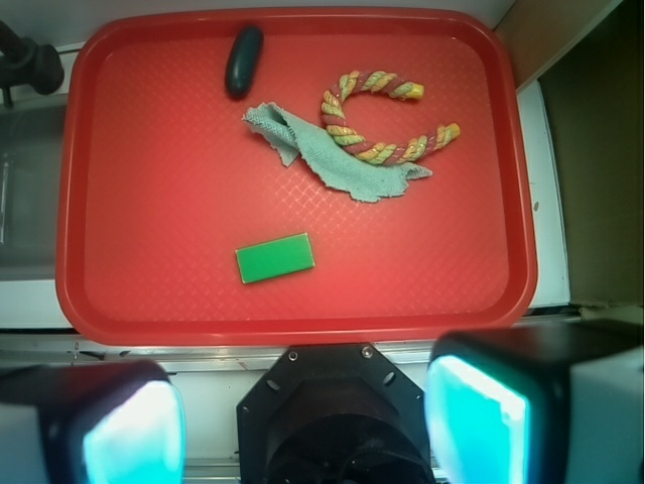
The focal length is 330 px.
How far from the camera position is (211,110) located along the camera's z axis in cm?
28.2

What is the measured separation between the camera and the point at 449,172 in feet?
0.923

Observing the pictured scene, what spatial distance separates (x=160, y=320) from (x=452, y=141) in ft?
0.946

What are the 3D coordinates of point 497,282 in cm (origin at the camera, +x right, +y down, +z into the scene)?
(16.3, 3.1, 27.7)

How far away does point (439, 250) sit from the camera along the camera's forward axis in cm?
27.7

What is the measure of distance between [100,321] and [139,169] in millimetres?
129

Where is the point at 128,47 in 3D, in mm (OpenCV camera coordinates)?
(-162, -181, 286)

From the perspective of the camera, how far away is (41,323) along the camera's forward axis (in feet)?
0.891

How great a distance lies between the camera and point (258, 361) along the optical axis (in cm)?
27.2

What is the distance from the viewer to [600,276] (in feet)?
0.845

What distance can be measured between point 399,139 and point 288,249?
0.434ft

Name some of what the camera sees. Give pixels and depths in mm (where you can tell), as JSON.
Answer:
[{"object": "striped rope toy", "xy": [380, 153]}, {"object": "blue-grey cloth", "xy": [333, 151], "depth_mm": 263}, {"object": "red tray", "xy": [161, 222], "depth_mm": 274}, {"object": "plastic pickle", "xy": [243, 59], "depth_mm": 270}, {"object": "bright green block", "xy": [273, 259], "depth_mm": 267}]

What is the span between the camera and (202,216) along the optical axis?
0.275m

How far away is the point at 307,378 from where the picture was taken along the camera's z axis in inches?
9.98

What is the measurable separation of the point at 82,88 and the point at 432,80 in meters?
0.308
